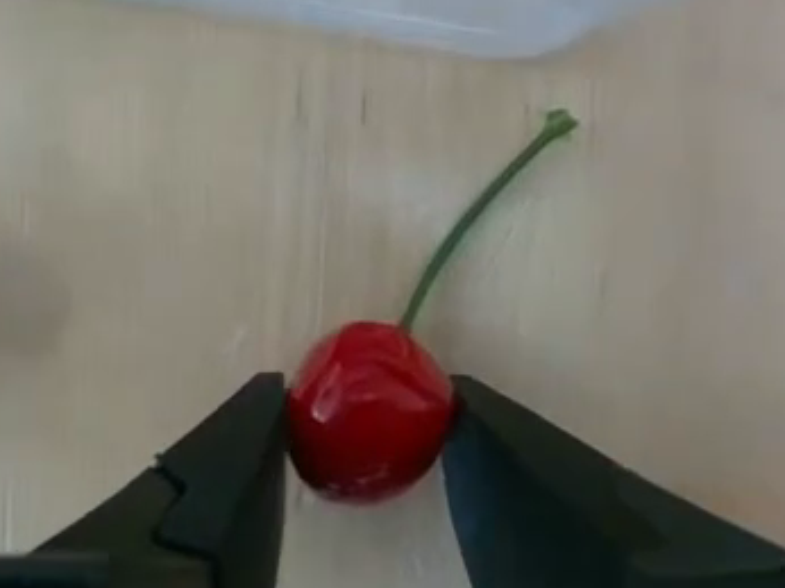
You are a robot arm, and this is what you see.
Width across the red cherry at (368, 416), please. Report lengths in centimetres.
2.2 centimetres
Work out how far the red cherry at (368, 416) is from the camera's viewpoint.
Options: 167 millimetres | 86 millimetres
86 millimetres
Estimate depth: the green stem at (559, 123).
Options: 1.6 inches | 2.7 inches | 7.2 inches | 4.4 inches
4.4 inches
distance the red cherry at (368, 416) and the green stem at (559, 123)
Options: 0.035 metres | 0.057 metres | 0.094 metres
0.057 metres
